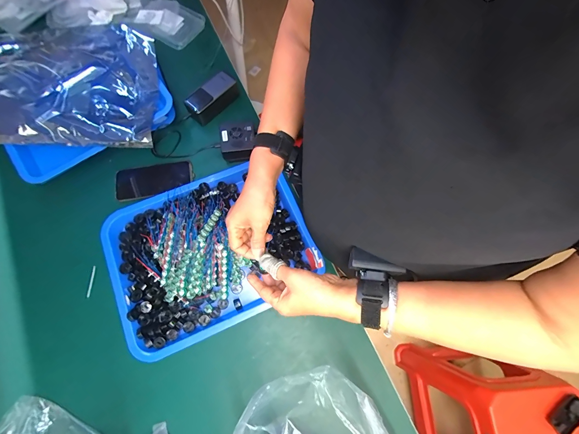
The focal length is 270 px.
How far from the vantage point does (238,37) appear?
95.1cm

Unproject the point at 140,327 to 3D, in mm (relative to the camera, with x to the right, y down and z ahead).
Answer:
(-271, 202, 486)

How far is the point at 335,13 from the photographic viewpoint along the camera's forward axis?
221 millimetres

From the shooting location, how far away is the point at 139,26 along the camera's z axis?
68.7 centimetres

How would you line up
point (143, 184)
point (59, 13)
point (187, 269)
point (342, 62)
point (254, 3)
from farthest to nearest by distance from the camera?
point (254, 3)
point (59, 13)
point (143, 184)
point (187, 269)
point (342, 62)

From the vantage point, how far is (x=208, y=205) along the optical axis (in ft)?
1.863

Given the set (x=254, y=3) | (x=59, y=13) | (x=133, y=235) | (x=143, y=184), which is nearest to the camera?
(x=133, y=235)

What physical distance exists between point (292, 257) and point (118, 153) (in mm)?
439

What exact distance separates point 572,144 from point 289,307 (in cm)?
29.2

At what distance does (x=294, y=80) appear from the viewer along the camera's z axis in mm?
368

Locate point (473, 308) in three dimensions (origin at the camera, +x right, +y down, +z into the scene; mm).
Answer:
(178, 89, 258)

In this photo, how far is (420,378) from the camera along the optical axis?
1.042 metres

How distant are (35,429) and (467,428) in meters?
1.423

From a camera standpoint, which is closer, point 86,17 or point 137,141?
point 137,141

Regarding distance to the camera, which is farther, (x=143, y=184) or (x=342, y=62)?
(x=143, y=184)

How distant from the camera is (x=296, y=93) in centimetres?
37.3

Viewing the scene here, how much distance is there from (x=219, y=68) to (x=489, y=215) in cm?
73.9

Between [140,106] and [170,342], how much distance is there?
483mm

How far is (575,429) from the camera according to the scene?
0.709 meters

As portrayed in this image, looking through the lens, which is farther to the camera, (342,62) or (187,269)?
(187,269)

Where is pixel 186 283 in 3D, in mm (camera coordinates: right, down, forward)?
(-185, 119, 479)

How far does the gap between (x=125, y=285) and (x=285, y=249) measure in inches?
12.44

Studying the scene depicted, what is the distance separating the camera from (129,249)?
1.758ft
